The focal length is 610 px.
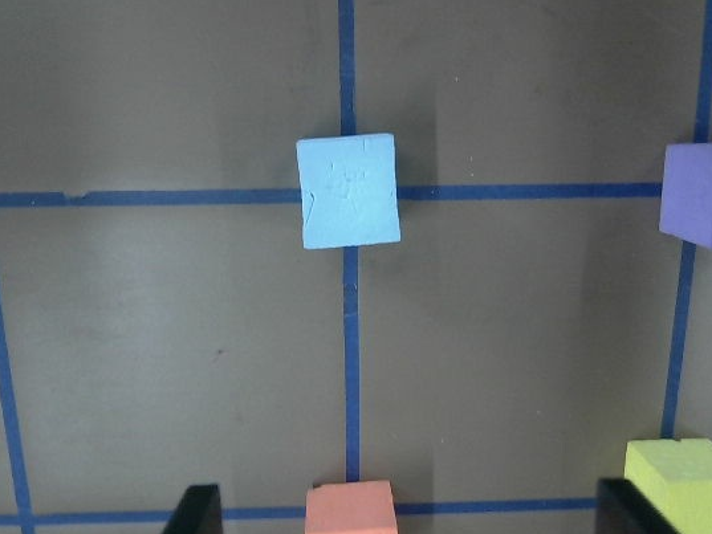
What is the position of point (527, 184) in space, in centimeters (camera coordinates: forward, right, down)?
(41.3, 11.6, -5.6)

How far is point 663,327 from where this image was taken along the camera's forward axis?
17.23 inches

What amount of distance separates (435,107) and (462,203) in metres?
0.066

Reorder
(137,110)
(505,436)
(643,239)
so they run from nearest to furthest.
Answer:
(137,110), (643,239), (505,436)

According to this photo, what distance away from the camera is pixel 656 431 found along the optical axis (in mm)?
456

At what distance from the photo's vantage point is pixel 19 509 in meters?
0.458

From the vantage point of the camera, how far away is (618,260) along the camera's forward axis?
0.426 m

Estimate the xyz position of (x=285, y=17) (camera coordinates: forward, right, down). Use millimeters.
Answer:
(387, -44, -157)

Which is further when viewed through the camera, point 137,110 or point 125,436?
point 125,436

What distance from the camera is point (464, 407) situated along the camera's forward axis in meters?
0.448

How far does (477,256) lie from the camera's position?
16.67 inches

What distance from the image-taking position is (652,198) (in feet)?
1.367

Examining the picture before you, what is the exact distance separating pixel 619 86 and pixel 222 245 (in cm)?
28.5

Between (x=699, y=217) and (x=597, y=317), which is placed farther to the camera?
(x=597, y=317)

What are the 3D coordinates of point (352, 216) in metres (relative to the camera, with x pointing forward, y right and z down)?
(0.357, -0.002, -0.029)

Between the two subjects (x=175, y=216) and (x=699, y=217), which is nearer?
(x=699, y=217)

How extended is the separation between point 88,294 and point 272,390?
143 millimetres

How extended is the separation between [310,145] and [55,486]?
322 millimetres

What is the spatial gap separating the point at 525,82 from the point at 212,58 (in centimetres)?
20.2

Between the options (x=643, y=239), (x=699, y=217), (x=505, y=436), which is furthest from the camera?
(x=505, y=436)

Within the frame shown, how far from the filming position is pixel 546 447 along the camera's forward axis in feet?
1.497

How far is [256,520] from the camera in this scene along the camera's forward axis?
1.522 feet

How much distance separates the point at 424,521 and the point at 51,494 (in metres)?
0.280
